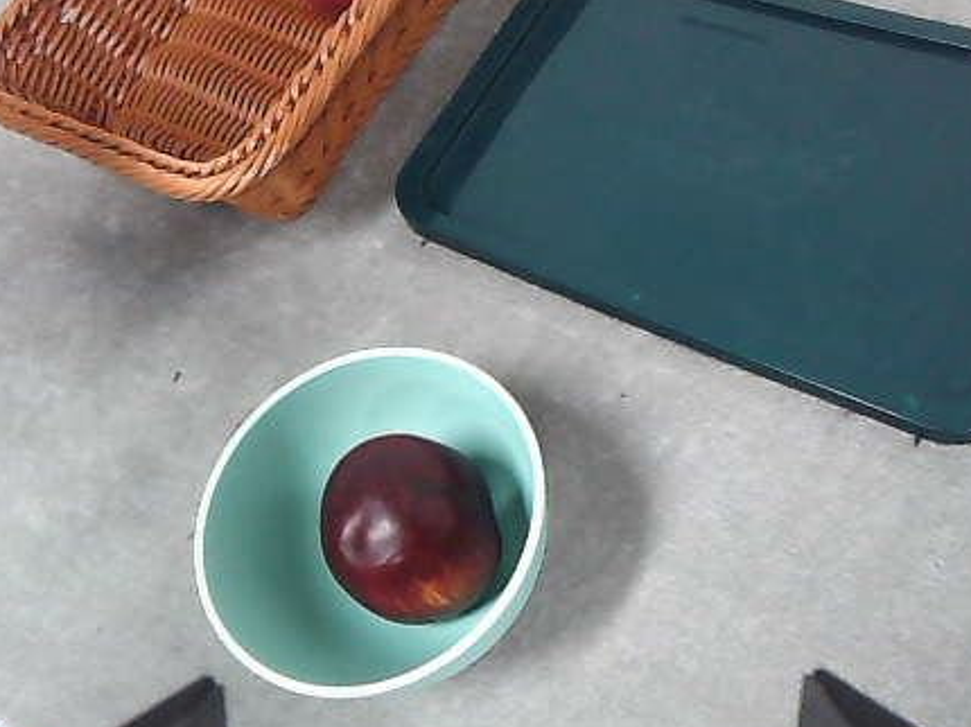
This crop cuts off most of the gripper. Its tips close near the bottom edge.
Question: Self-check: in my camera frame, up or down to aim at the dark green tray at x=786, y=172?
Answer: Up.

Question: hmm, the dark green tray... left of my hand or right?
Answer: Right.

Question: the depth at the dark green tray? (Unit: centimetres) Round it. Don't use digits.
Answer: Forty centimetres.

